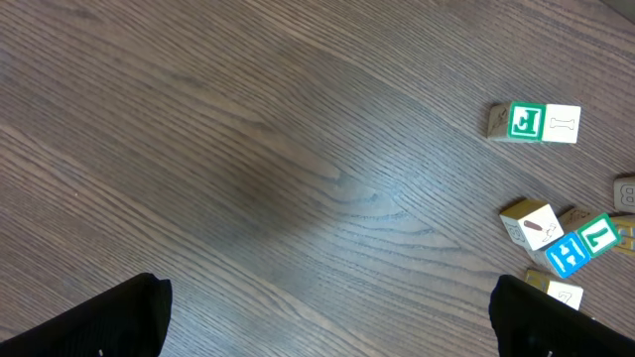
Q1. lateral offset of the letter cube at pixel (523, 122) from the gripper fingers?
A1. right by 16.8 cm

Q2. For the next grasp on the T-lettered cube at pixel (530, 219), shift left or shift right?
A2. right

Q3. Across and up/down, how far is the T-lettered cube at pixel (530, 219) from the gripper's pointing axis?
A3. right by 17.9 cm; down by 7.7 cm

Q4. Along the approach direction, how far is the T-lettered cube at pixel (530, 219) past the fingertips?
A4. 15.7 cm

